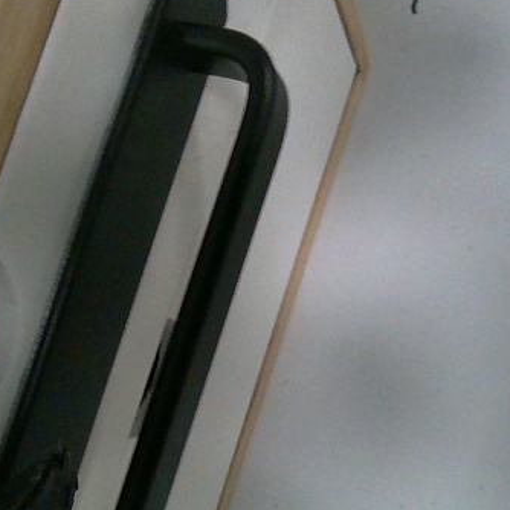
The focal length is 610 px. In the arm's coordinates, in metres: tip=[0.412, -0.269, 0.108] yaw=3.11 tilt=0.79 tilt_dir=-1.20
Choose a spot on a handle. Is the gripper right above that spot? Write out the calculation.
Handle: at (225, 258)
Where the gripper would land: (418, 450)
Gap right in the image ≈ -0.024 m
Gap up in the image ≈ 0.043 m
Image right, in the arm's axes = (cos(yaw), sin(yaw)) = (cos(3.11), sin(3.11)) = (-1.000, 0.032)
Image up, in the arm's axes = (-sin(yaw), cos(yaw)) = (-0.032, -1.000)
Move = gap right × image right + gap up × image up = -0.024 × (-1.000, 0.032) + 0.043 × (-0.032, -1.000) = (0.023, -0.044) m
Target = tip + move = (0.412, -0.269) + (0.023, -0.044) = (0.435, -0.313) m
Length of the move = √(0.023² + (-0.044)²) = 0.050 m
Lined up (within 0.02 m)? 0.050 ≥ 0.02, so no
